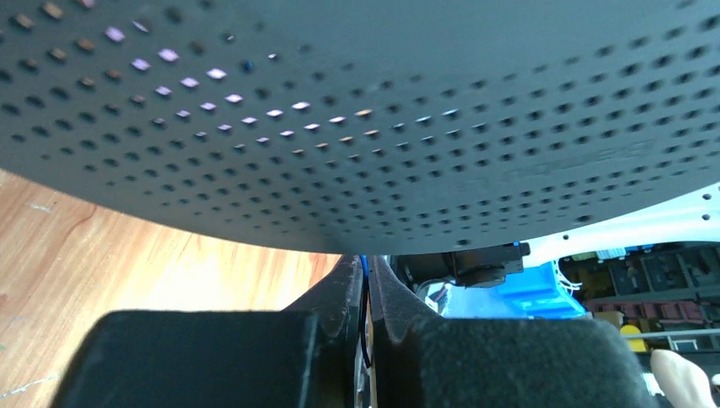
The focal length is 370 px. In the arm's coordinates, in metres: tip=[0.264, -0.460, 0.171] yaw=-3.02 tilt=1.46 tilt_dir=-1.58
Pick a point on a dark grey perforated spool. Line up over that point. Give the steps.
Dark grey perforated spool: at (374, 127)
Spot straight below the gripper: (183, 312)
Offset right in the image ≈ -0.067 m (measured in the arm's xy plane; from this camera angle, the point appears right of the landing spot)
Offset up in the image ≈ -0.016 m (measured in the arm's xy plane; from this camera angle, the point appears above the landing spot)
Image right, in the arm's axes = (cos(yaw), sin(yaw)) = (cos(-3.02), sin(-3.02)) = (-0.993, -0.121)
Image up, in the arm's axes = (-sin(yaw), cos(yaw)) = (0.121, -0.993)
Move = offset right × image right + offset up × image up = -0.067 × (-0.993, -0.121) + (-0.016) × (0.121, -0.993) = (0.065, 0.024) m
Target = tip + move = (0.264, -0.460) + (0.065, 0.024) = (0.329, -0.436) m
Length of the move = √(0.065² + 0.024²) = 0.069 m
Lined up to begin with (within 0.02 m)? 0.069 ≥ 0.02, so no
